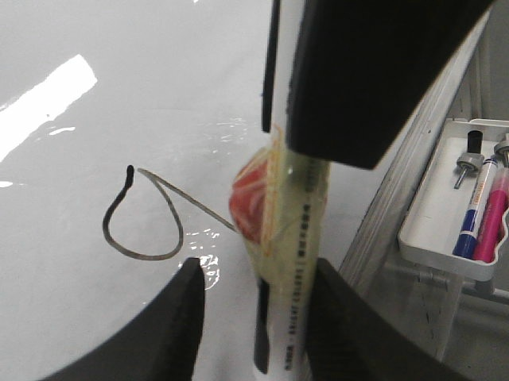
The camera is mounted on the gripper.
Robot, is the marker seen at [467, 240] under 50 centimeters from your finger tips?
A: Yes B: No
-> A
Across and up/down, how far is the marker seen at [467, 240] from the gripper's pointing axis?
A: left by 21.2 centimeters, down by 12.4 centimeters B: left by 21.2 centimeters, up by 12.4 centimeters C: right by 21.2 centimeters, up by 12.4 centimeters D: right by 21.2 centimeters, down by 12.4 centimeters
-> D
